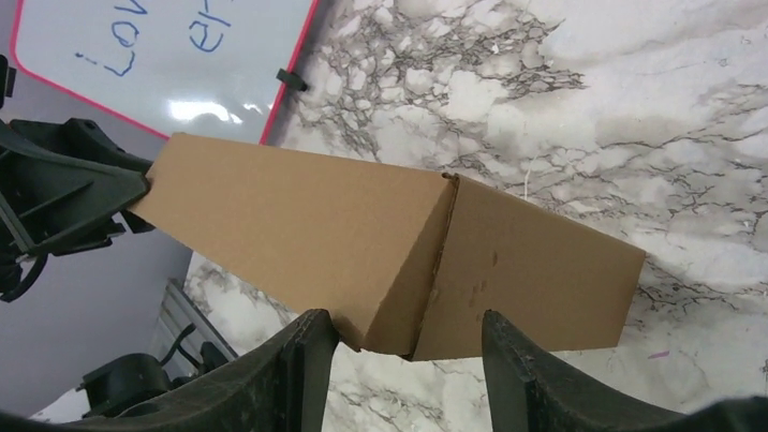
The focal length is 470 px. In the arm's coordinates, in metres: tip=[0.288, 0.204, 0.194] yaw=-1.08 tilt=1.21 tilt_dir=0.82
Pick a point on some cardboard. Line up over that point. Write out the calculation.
Cardboard: at (396, 246)
Where the gripper would land: (407, 318)
Error right in the image: about 0.004 m
Error up in the image: about 0.022 m
Image right, in the arm's axes = (cos(yaw), sin(yaw)) = (cos(-1.08), sin(-1.08)) = (0.471, -0.882)
Image up, in the arm's axes = (-sin(yaw), cos(yaw)) = (0.882, 0.471)
Move = error right * image right + error up * image up = 0.004 * (0.471, -0.882) + 0.022 * (0.882, 0.471) = (0.021, 0.007) m
Goal = tip + move = (0.288, 0.204) + (0.021, 0.007) = (0.309, 0.211) m
Length of the move = sqrt(0.021^2 + 0.007^2) = 0.022 m
Lined up before the move (within 0.02 m)? 0.022 >= 0.02, so no
